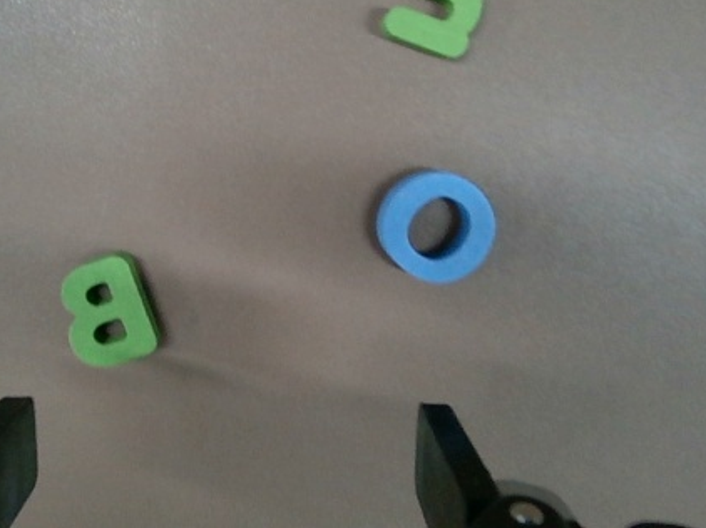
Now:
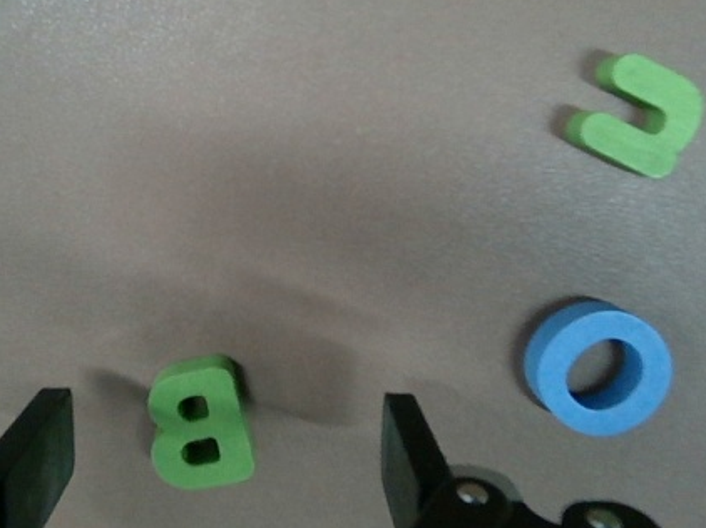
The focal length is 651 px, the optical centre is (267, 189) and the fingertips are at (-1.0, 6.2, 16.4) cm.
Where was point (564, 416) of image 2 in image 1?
[411, 269]
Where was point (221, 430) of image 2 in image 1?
[125, 311]
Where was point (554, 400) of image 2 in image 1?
[402, 256]
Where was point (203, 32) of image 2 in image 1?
out of view
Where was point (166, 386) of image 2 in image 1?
[74, 278]
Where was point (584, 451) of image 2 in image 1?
[434, 300]
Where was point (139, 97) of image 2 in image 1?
[28, 41]
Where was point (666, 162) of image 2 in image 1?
[460, 43]
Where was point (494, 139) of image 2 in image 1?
[323, 43]
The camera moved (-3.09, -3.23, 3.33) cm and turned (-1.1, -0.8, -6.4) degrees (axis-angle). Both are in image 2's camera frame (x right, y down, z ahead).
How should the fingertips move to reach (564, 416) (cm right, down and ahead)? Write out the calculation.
Match in image 1: (411, 269)
Lens distortion: small
Corrected for the turn = (411, 269) rotated by (1.1, 0.8, 6.4) degrees = (411, 273)
Disparity in x = 411 - 564 = -153 px
Pixels from centre = 411 - 267 = 144 px
Depth = (focal length * move right - pixels from centre * move ahead) / disparity = (651 * (-3.09) - 144 * 3.33) / (-153) = (-2011.59 - 479.52) / (-153) = -2491.11 / (-153) = 16.3 cm
Right of the camera = (x - centre x) * depth / focal length = (564 - 267) * 16.3 / 651 = 7.4 cm
Down from the camera = (y - centre y) * depth / focal length = (416 - 189) * 16.3 / 651 = 5.7 cm
Offset = (right, down, depth) - fingertips = (7.4, 5.7, 16.3) - (-1.0, 6.2, 16.4) = (8.4, -0.5, -0.1) cm
Between the fingers? no
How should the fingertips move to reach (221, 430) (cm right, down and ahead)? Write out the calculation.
Match in image 1: (125, 311)
Lens distortion: small
Corrected for the turn = (125, 311) rotated by (1.1, 0.8, 6.4) degrees = (123, 282)
Disparity in y = 282 - 430 = -148 px
Pixels from centre = 282 - 189 = 93 px
Depth = (focal length * move down - pixels from centre * move ahead) / disparity = (651 * (-3.23) - 93 * 3.33) / (-148) = (-2102.73 - 309.69) / (-148) = -2412.42 / (-148) = 16.3 cm
Right of the camera = (x - centre x) * depth / focal length = (221 - 267) * 16.3 / 651 = -1.2 cm
Down from the camera = (y - centre y) * depth / focal length = (430 - 189) * 16.3 / 651 = 6.0 cm
Offset = (right, down, depth) - fingertips = (-1.2, 6.0, 16.3) - (-1.0, 6.2, 16.4) = (-0.2, -0.2, -0.1) cm
Between the fingers? yes
